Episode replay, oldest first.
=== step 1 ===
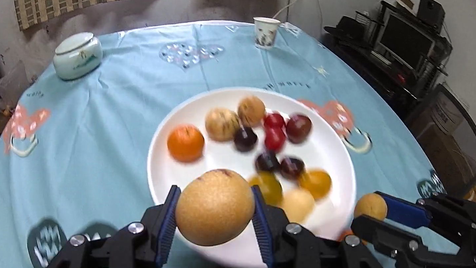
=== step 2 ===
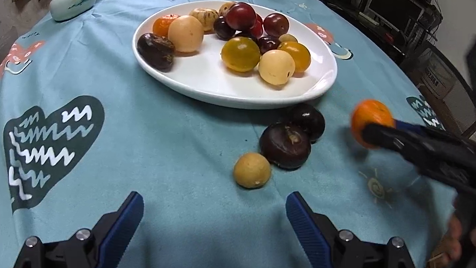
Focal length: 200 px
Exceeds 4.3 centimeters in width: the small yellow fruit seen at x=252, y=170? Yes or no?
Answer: no
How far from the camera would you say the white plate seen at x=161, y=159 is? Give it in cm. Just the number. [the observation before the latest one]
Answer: 23.2
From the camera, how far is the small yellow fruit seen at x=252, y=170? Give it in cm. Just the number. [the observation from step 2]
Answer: 13.5
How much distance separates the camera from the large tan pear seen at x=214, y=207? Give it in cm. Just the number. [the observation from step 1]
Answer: 8.6
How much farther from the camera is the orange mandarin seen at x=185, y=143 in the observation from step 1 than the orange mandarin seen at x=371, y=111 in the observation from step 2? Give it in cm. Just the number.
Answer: 9.7
